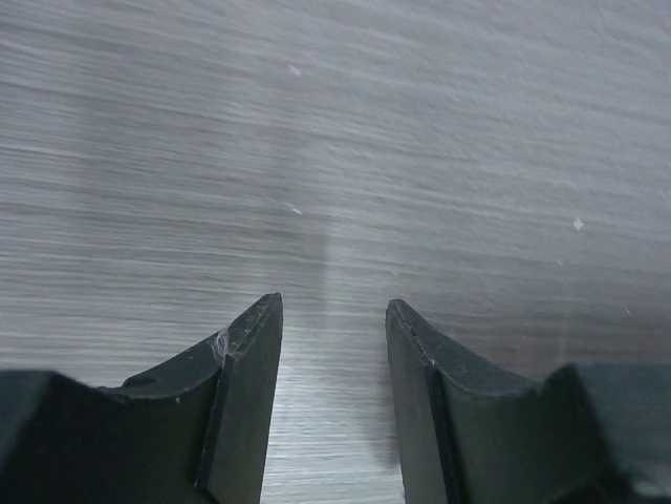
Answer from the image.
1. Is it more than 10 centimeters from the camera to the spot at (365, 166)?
yes
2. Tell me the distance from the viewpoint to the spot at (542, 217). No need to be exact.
26 centimeters
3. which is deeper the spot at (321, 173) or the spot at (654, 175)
the spot at (654, 175)
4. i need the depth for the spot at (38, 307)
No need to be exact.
19 centimeters
